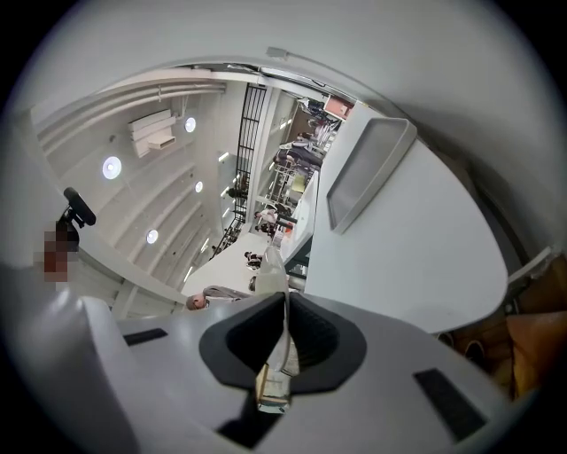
### Work out which of point (324,210) and the tray at (363,168) is closer to the camera.
The tray at (363,168).

### How far back from the lens is point (241,117)? Answer in m. Roughly is fine.
4.19 m.

### Along the camera's depth axis, how much farther is point (269,120) than point (394,198)? Answer in m. Roughly is fine.
3.93 m.

### What's the distance from my viewpoint to point (324,317)? Answer in m. Roughly is fine.
0.07 m.

### Could you estimate how far point (298,215) is from the camera? Answer in m. Roughly is fine.
1.26 m.

